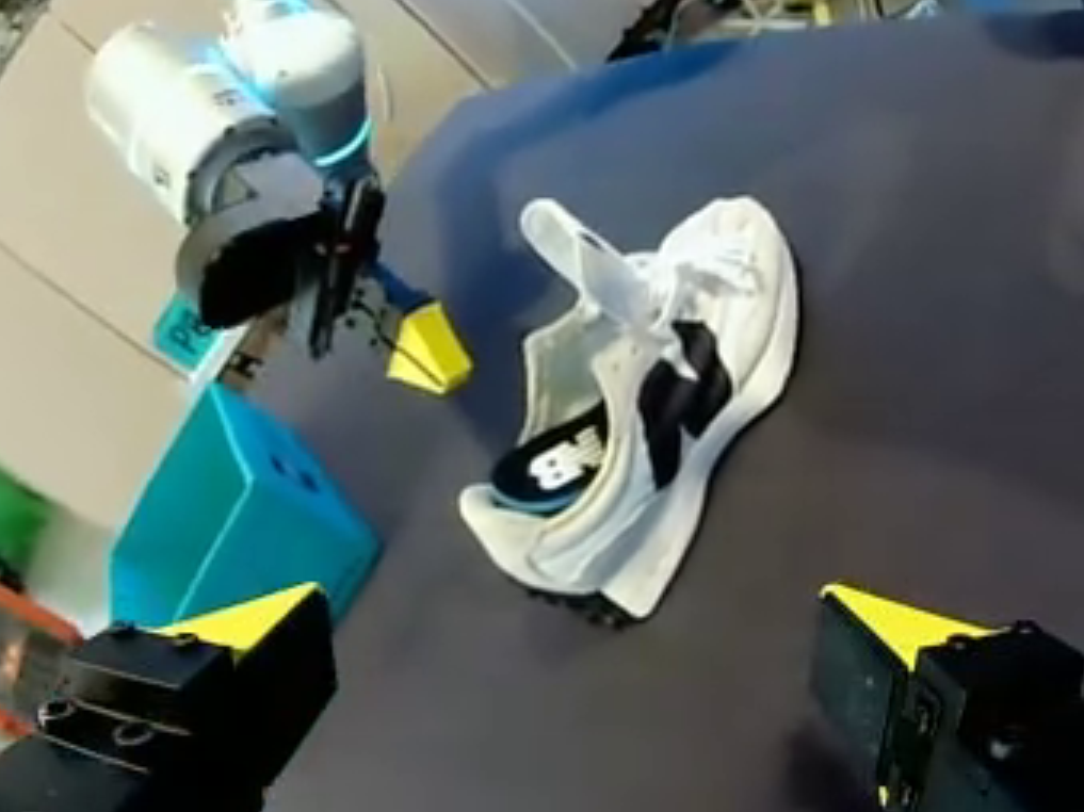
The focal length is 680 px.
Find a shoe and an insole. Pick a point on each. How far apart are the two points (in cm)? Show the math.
Shoe: pixel (669, 350), depth ≈ 37.7 cm
Insole: pixel (551, 468), depth ≈ 36.6 cm
Offset in the image plane ≈ 9.2 cm
Depth offset = 37.7 - 36.6 = 1.1 cm
Distance = √(offset in the image plane² + depth offset²) = √(9.2² + 1.1²) = 9.3 cm
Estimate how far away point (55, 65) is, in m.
1.654
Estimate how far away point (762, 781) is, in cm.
27.2
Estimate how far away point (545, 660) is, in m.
0.400
